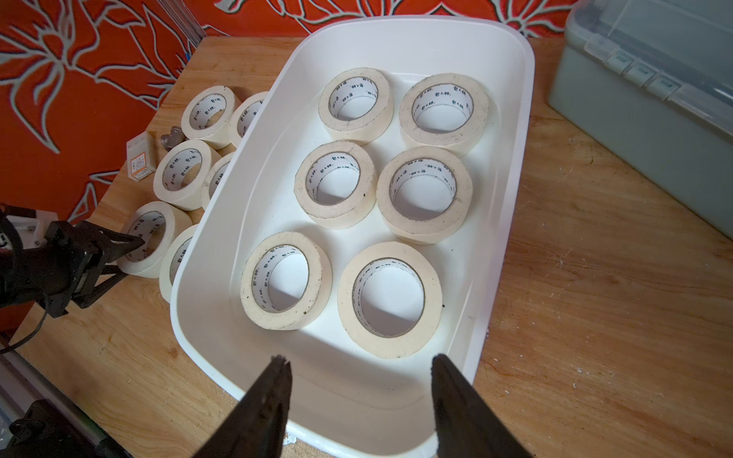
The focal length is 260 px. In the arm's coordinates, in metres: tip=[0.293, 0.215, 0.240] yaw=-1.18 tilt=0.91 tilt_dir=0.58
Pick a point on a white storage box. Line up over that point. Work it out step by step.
White storage box: pixel (360, 399)
Spot straight below the gripper: (403, 355)
Offset right in the picture ≈ -0.050 m
Offset up in the picture ≈ -0.040 m
Picture right, in the arm's axes = (cos(yaw), sin(yaw)) = (cos(-1.18), sin(-1.18)) = (0.381, -0.925)
Picture up, in the arm's axes = (-sin(yaw), cos(yaw)) = (0.925, 0.381)
Move = offset right × picture right + offset up × picture up = -0.050 × (0.381, -0.925) + (-0.040) × (0.925, 0.381) = (-0.056, 0.031) m
Goal = tip + move = (0.293, 0.215) + (-0.056, 0.031) = (0.237, 0.246) m
Distance to move = √((-0.056)² + 0.031²) = 0.064 m
Lined up to begin with (within 0.02 m)? 0.064 ≥ 0.02, so no
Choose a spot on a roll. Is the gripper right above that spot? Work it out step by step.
Roll: pixel (357, 83)
Spot straight below the gripper: (403, 355)
Offset right in the picture ≈ -0.049 m
Offset up in the picture ≈ 0.370 m
Picture right, in the arm's axes = (cos(yaw), sin(yaw)) = (cos(-1.18), sin(-1.18)) = (0.381, -0.925)
Picture up, in the arm's axes = (-sin(yaw), cos(yaw)) = (0.925, 0.381)
Move = offset right × picture right + offset up × picture up = -0.049 × (0.381, -0.925) + 0.370 × (0.925, 0.381) = (0.324, 0.186) m
Goal = tip + move = (0.293, 0.215) + (0.324, 0.186) = (0.617, 0.401) m
Distance to move = √(0.324² + 0.186²) = 0.374 m
Lined up (within 0.02 m)? 0.374 ≥ 0.02, so no
